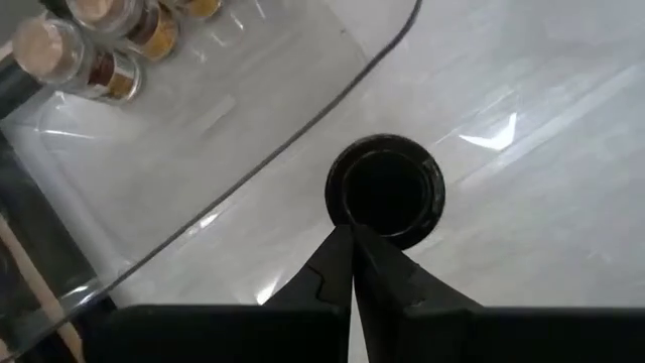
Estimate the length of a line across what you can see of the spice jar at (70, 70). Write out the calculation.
True size ≈ 3.4 cm
Edges: (60, 89), (88, 40)
Size in pixels = √((88 − 60)² + (89 − 40)²) = 56 px
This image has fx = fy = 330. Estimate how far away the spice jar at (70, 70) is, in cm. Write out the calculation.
Depth = focal length × true size / size in pixels = 330 × 3.4 / 56 = 20.0 cm
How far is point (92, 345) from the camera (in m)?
0.035
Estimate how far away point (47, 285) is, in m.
0.238
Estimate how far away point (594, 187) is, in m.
0.212
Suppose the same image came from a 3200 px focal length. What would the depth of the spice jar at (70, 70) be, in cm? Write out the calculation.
Depth = focal length × true size / size in pixels = 3200 × 3.4 / 56 = 194.3 cm
